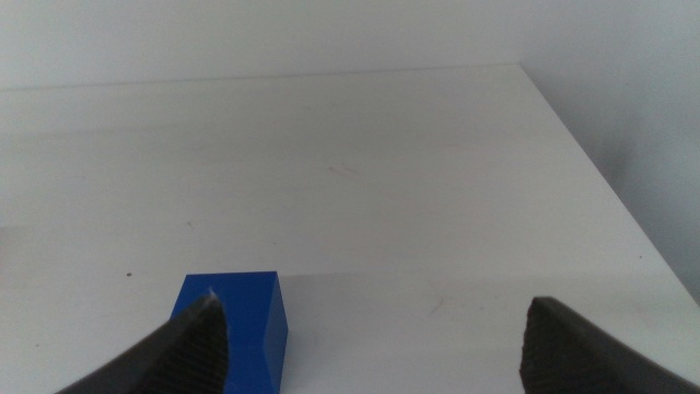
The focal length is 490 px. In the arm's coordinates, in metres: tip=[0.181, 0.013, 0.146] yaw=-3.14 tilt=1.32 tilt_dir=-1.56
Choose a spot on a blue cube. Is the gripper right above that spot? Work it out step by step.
Blue cube: pixel (246, 329)
Going straight down, the gripper lands: below the image
Gap right in the image ≈ -0.062 m
Gap up in the image ≈ 0.086 m
Image right, in the arm's axes = (cos(yaw), sin(yaw)) = (cos(-3.14), sin(-3.14)) = (-1.000, -0.002)
Image up, in the arm's axes = (-sin(yaw), cos(yaw)) = (0.002, -1.000)
Move = gap right * image right + gap up * image up = -0.062 * (-1.000, -0.002) + 0.086 * (0.002, -1.000) = (0.062, -0.086) m
Goal = tip + move = (0.181, 0.013) + (0.062, -0.086) = (0.243, -0.073) m
Distance to move = sqrt(0.062^2 + (-0.086)^2) = 0.106 m
Lined up (within 0.02 m)? 0.106 >= 0.02, so no
